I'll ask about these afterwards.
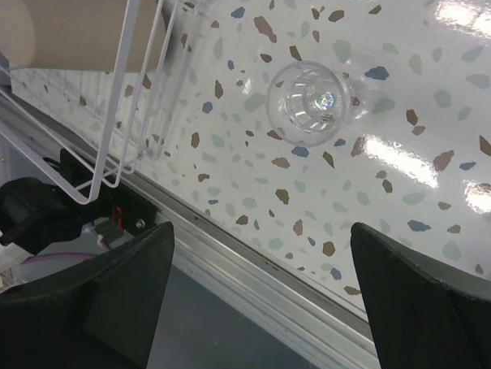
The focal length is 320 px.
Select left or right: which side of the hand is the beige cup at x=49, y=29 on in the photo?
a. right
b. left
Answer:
b. left
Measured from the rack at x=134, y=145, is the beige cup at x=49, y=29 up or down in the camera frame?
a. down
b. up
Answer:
b. up
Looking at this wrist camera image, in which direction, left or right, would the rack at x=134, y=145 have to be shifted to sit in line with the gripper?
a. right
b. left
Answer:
a. right
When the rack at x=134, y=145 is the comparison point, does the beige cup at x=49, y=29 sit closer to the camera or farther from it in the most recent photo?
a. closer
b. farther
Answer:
a. closer
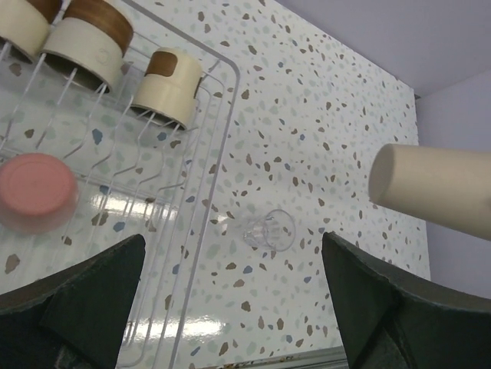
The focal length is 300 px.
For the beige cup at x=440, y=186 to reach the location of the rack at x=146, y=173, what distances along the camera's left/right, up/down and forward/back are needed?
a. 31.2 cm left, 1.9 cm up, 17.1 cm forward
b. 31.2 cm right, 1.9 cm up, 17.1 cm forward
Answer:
a. 31.2 cm left, 1.9 cm up, 17.1 cm forward
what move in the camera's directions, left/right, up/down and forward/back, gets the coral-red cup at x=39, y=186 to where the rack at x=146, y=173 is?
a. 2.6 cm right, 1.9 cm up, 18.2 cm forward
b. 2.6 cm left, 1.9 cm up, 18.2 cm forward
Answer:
a. 2.6 cm right, 1.9 cm up, 18.2 cm forward
